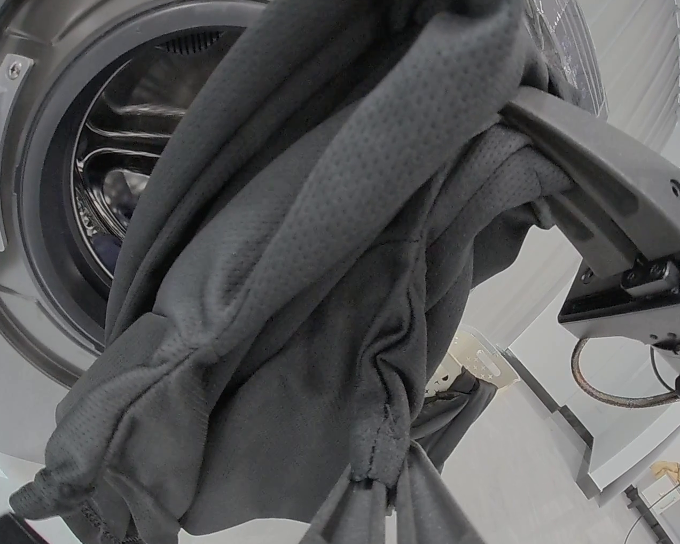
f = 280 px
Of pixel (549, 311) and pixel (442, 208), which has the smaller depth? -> pixel (442, 208)
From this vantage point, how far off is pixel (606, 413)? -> 1382 millimeters
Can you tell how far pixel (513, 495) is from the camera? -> 703 millimeters
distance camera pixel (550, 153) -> 60 millimeters
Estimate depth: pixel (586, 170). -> 54 millimeters
